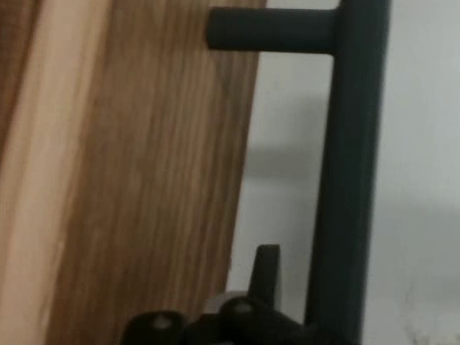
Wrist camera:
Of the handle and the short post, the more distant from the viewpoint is the short post.
